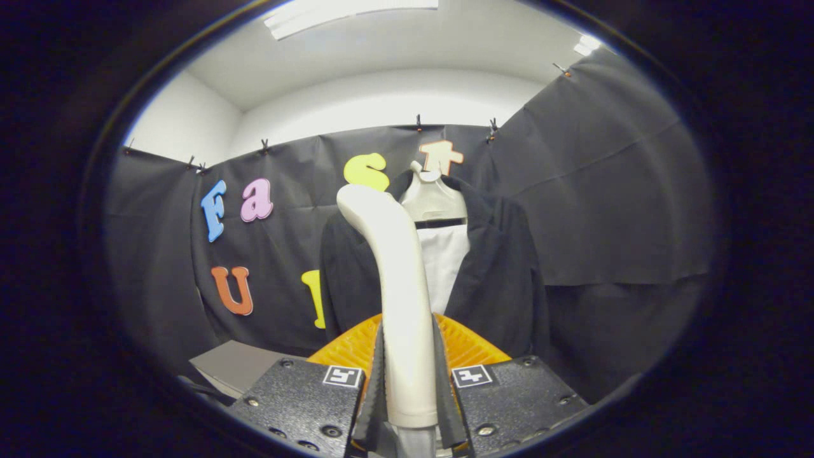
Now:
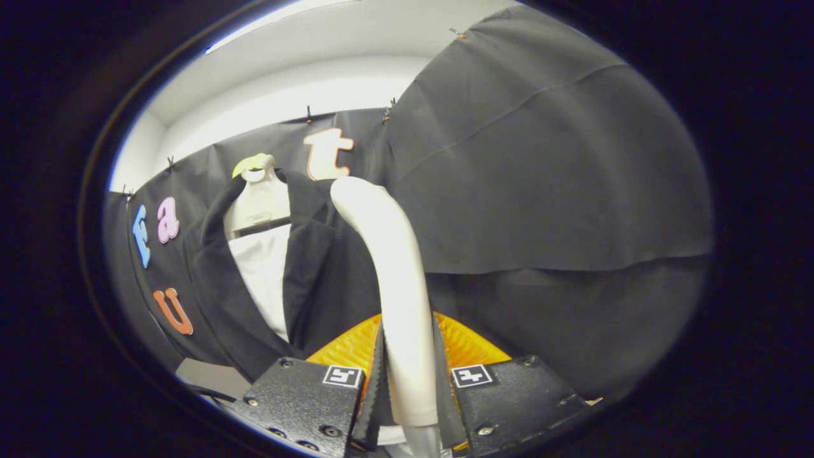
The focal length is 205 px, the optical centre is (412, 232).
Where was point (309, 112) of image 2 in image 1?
[419, 120]
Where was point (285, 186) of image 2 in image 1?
[455, 191]
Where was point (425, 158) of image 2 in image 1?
[537, 182]
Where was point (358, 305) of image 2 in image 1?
[512, 297]
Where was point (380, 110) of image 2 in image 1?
[483, 129]
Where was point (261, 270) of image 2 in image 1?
[434, 261]
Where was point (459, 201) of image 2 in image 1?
[565, 223]
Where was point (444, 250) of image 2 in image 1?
[547, 264]
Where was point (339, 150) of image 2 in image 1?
[451, 162]
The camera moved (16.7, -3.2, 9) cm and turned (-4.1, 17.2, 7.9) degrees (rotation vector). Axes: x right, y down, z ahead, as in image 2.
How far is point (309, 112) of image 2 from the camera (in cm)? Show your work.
Match in image 1: (419, 120)
Lens distortion: too large to triangulate
Depth ≈ 69.8 cm
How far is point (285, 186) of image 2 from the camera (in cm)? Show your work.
Match in image 1: (455, 191)
Lens distortion: too large to triangulate
Depth ≈ 28.5 cm
